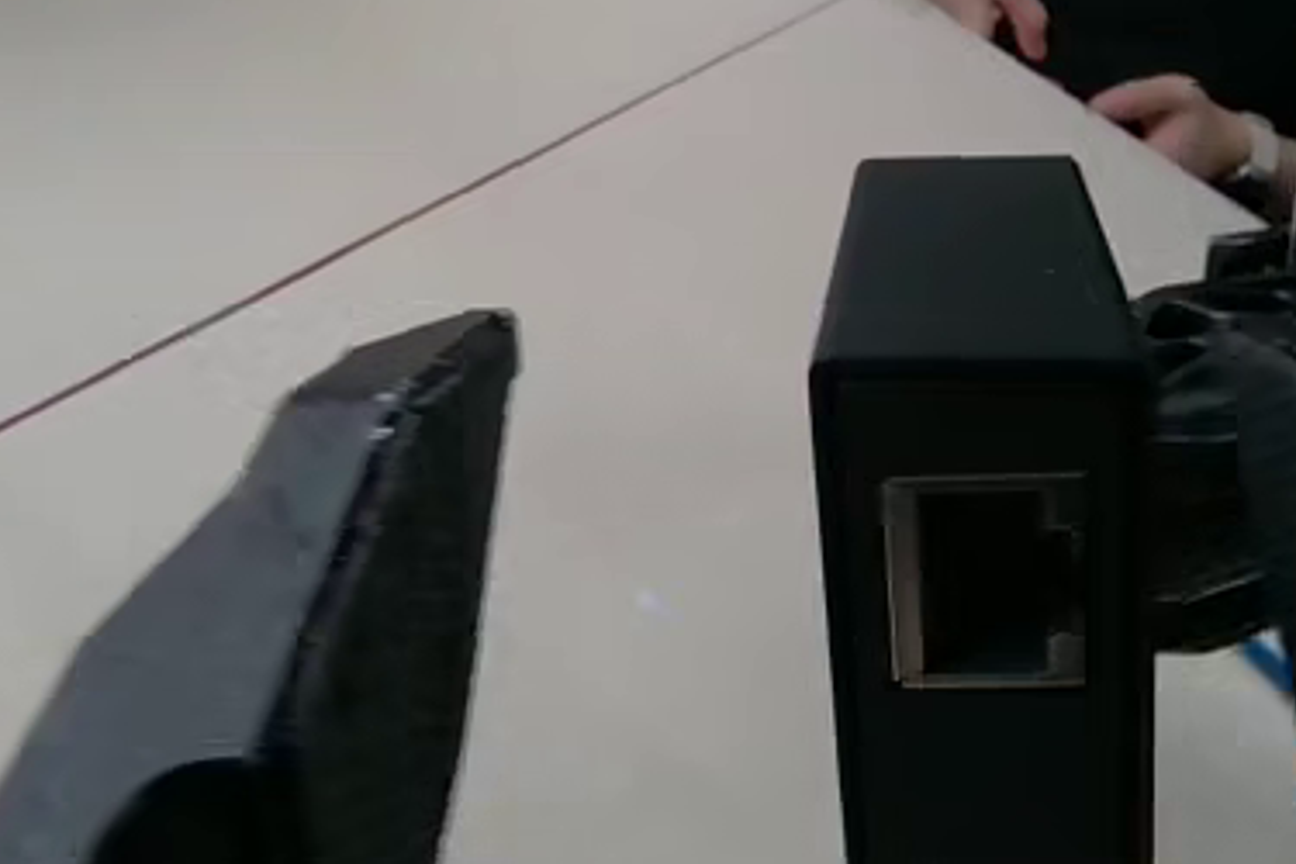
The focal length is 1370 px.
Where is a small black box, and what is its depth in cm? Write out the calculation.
Position in the image: (983, 395)
Endpoints: (830, 621), (1144, 617)
Span in pixels = √((1144 − 830)² + (621 − 617)²) = 314 px
Physical span ≈ 2.1 cm
Depth = focal length × physical span / span in pixels = 1370 × 2.1 / 314 = 9.2 cm
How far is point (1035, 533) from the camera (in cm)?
9.1
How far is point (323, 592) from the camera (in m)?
0.07
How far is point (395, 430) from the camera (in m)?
0.08
